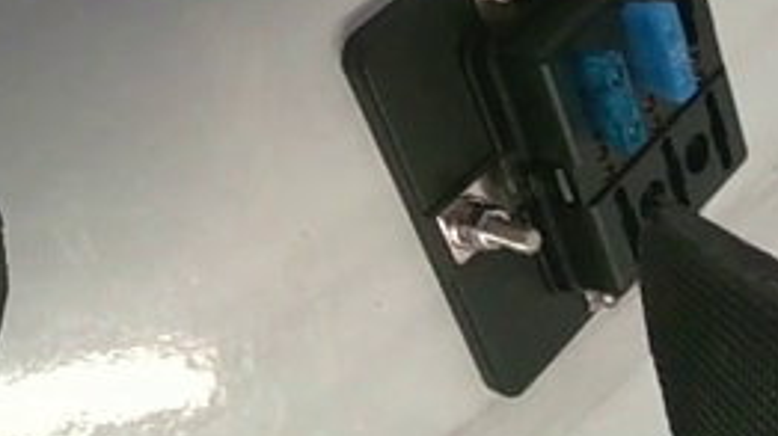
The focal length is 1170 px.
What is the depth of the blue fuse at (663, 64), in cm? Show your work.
Real size ≈ 1.9 cm
Opposite edges: (646, 1), (674, 101)
Size in pixels = sqrt((674 - 646)^2 + (101 - 1)^2) = 104 px
Distance = focal length * real size / size in pixels = 1170 * 1.9 / 104 = 21.4 cm
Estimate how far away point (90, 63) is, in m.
0.16
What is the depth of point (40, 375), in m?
0.17
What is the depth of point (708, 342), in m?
0.12
